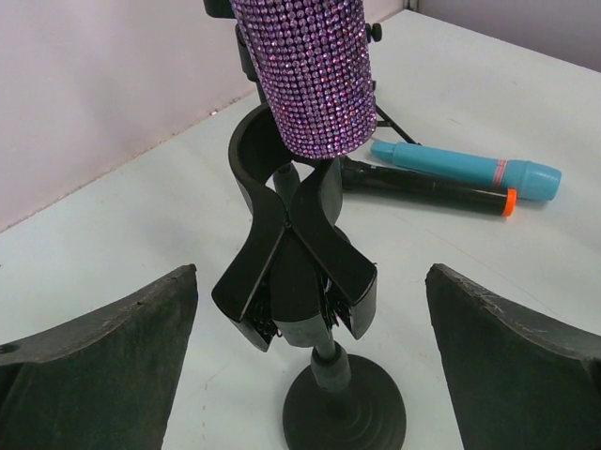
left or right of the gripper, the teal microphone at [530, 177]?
right
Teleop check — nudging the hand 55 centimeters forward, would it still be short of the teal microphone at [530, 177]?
no
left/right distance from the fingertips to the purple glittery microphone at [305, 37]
left by 0.1 centimeters
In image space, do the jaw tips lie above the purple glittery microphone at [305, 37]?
no
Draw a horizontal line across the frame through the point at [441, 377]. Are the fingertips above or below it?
above
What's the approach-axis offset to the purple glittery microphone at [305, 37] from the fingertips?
roughly 2.8 centimeters
